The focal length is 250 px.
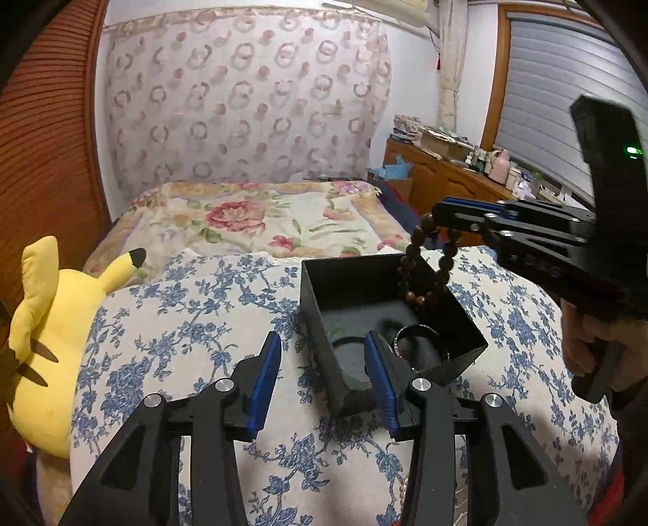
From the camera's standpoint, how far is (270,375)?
9.3cm

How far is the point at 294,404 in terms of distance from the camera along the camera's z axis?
6.87 inches

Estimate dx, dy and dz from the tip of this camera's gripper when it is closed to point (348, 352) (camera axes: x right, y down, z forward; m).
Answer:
(0.023, 0.034, 0.086)

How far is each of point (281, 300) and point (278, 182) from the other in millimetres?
1916

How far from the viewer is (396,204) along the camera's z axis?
48.64 inches

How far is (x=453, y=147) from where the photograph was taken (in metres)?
1.40

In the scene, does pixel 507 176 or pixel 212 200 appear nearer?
pixel 212 200

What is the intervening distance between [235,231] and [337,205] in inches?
20.09

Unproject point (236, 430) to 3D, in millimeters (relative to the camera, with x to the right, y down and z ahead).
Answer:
(-27, 48, 63)

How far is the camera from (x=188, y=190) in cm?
107.3

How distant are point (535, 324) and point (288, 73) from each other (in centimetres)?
202.7

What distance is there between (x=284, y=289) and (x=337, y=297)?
0.198ft

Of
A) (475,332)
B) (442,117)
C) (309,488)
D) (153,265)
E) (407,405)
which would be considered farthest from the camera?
(442,117)

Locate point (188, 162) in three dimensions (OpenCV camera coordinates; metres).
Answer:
(-1.045, -0.870, 1.576)

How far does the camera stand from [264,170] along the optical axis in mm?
1858

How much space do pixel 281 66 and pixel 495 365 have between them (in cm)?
205.7

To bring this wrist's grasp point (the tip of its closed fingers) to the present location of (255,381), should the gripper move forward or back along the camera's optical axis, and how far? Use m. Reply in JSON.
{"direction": "back", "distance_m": 0.049}

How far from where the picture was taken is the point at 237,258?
63.6 cm

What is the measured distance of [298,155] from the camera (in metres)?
1.86

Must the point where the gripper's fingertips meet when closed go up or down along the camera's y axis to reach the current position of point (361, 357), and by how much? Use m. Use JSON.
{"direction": "down", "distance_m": 0.039}

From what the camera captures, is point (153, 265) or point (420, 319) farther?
point (153, 265)

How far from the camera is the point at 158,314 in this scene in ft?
0.72

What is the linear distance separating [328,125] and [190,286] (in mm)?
1944

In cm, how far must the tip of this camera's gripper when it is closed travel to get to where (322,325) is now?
3.9

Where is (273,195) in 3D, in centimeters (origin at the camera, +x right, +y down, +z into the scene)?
(-24.3, -39.4, 116.2)

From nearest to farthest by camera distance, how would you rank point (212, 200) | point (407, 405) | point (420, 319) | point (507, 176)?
1. point (407, 405)
2. point (420, 319)
3. point (212, 200)
4. point (507, 176)

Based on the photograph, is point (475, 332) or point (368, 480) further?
point (475, 332)
